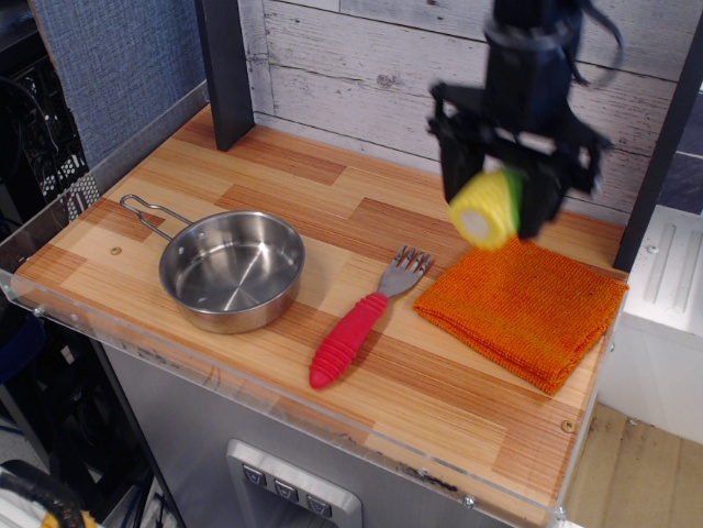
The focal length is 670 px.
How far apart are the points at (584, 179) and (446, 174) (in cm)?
8.0
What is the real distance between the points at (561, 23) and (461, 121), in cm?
7.5
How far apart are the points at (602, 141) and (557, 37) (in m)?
0.06
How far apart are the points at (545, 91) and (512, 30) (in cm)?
3.7
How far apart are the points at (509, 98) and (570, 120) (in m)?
0.04
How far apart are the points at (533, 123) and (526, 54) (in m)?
0.04
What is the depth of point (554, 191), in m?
0.34
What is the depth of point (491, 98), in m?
0.34
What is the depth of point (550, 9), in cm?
29.9
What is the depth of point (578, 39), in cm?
33.7
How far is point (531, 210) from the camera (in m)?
0.36
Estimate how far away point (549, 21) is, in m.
0.30
